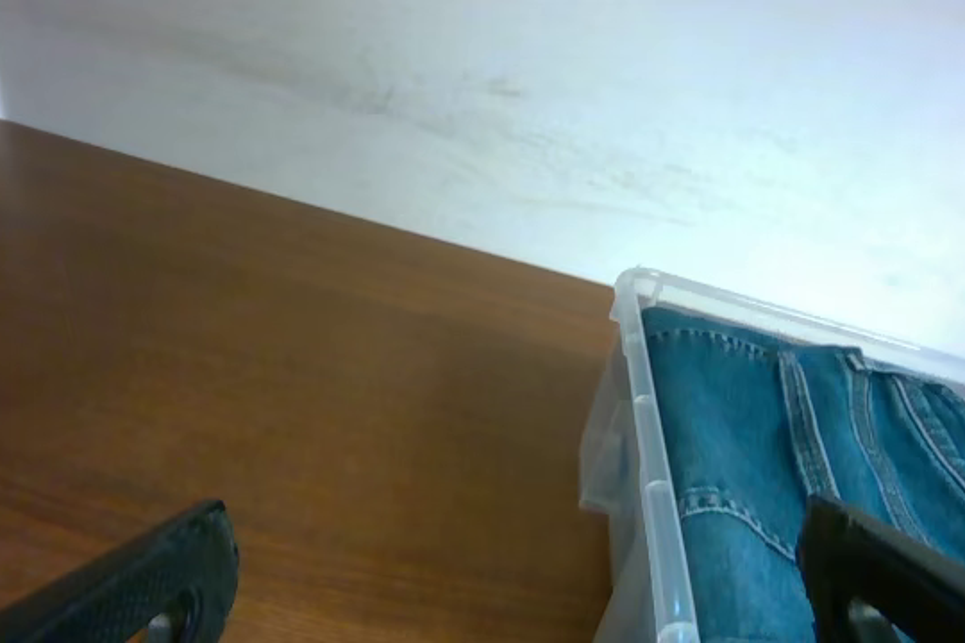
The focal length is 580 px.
1. Can you tell which is nearer the fingertips, the container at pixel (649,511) or the teal garment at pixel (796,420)?
container
